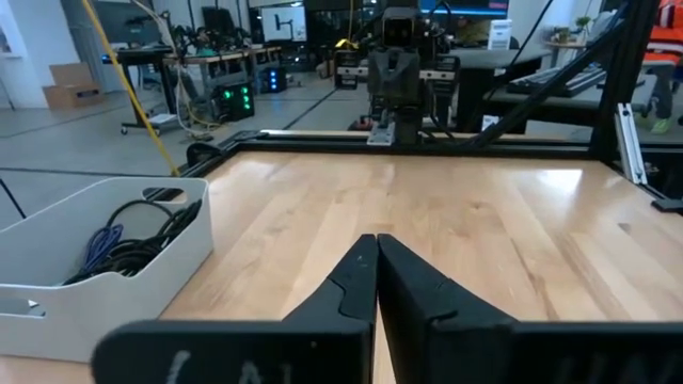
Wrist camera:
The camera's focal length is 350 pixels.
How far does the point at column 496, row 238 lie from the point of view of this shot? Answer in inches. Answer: 16.4
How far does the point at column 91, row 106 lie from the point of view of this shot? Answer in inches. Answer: 212.9
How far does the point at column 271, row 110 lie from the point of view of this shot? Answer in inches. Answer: 181.6
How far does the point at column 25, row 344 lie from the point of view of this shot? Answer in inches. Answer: 10.4
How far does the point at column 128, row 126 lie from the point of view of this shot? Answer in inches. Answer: 176.1
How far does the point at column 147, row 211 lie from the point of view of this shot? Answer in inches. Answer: 16.3
